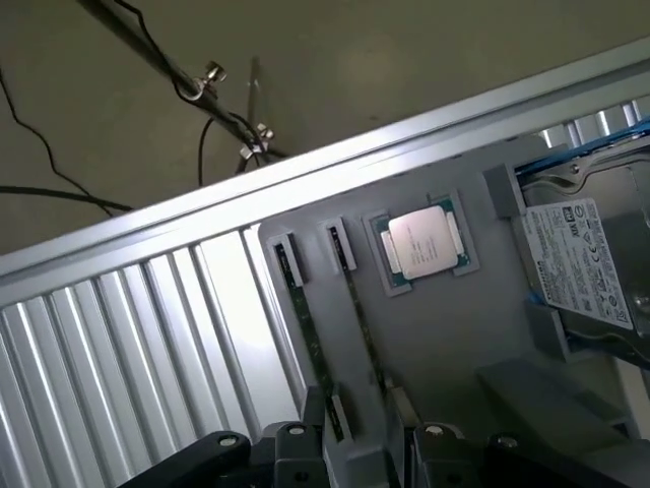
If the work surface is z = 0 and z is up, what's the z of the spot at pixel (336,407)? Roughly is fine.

~0.03 m

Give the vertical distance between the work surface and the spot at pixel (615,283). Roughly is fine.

~0.11 m

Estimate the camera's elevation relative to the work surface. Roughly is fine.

~0.29 m

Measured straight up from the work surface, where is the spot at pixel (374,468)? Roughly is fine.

~0.03 m

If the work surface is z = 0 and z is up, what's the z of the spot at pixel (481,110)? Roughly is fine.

~0.00 m

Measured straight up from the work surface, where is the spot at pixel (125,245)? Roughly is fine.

~0.00 m

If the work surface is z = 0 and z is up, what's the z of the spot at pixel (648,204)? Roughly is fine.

~0.14 m

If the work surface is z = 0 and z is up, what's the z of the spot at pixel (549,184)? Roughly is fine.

~0.07 m

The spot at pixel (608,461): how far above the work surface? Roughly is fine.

~0.14 m

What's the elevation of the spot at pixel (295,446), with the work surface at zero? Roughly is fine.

~0.19 m

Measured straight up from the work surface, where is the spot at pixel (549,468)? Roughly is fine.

~0.20 m

